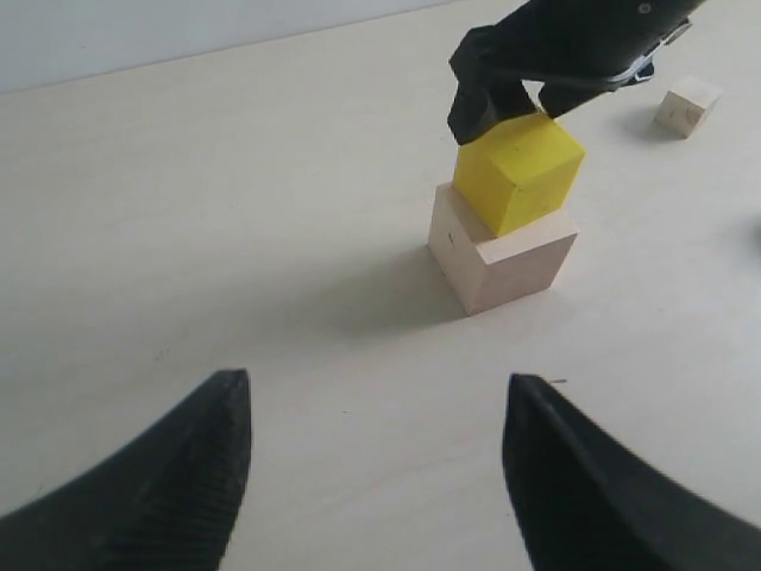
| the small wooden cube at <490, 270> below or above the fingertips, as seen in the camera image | above |
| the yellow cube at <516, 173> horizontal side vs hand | right |
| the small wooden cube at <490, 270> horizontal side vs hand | right |
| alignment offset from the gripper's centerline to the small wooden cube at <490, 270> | 8 centimetres right; 8 centimetres down |
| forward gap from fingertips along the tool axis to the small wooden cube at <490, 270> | 29 centimetres |
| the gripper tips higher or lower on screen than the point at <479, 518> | higher |
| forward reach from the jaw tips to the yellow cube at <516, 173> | 28 centimetres |
